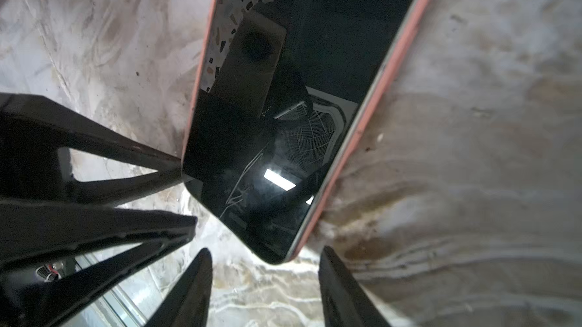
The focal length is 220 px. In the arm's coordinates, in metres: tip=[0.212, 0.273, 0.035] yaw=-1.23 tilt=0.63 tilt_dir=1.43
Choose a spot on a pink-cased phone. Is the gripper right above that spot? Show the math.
Pink-cased phone: at (408, 28)
Where the gripper would land: (274, 247)
Offset right in the picture ≈ 0.044 m
Offset up in the picture ≈ 0.084 m
Picture right, in the arm's axes = (cos(yaw), sin(yaw)) = (cos(-1.23), sin(-1.23)) = (0.334, -0.942)
Picture up, in the arm's axes = (-sin(yaw), cos(yaw)) = (0.942, 0.334)
Move = offset right × picture right + offset up × picture up = 0.044 × (0.334, -0.942) + 0.084 × (0.942, 0.334) = (0.094, -0.013) m
Target = tip + move = (0.212, 0.273) + (0.094, -0.013) = (0.306, 0.260) m
Distance to move = √(0.094² + (-0.013)²) = 0.095 m
Lined up (within 0.02 m)? 0.095 ≥ 0.02, so no
